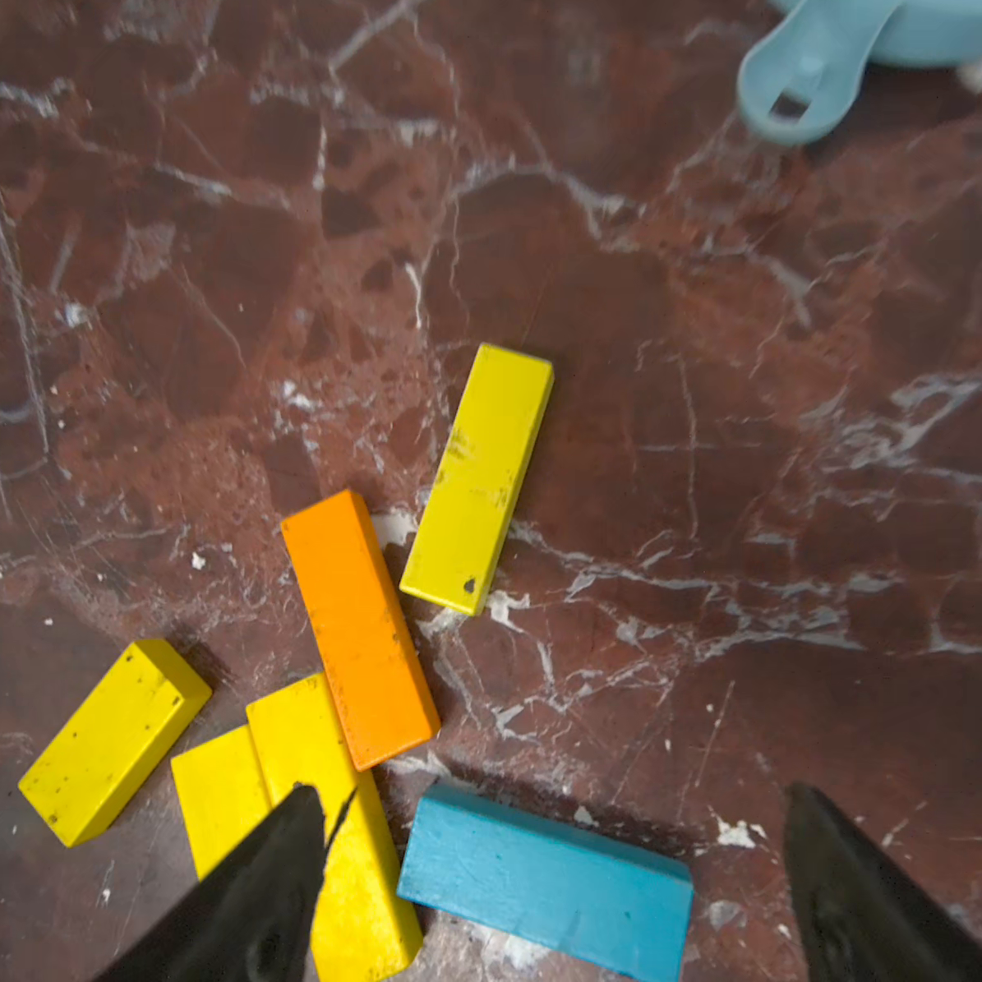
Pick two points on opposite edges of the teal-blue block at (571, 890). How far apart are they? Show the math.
True size ≈ 9.0 cm
Edge pixels: (411, 834), (687, 931)
Size in pixels = √((687 - 411)² + (931 - 834)²) = 293 px
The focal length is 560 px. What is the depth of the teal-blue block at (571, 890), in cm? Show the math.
Distance from the camera = focal length · true size / size in pixels = 560 · 9.0 / 293 = 17.2 cm
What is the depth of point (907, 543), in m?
0.20
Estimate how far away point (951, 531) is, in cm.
19.5
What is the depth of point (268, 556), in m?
0.22
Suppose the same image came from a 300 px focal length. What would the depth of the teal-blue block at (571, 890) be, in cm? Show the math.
Distance from the camera = focal length · true size / size in pixels = 300 · 9.0 / 293 = 9.2 cm
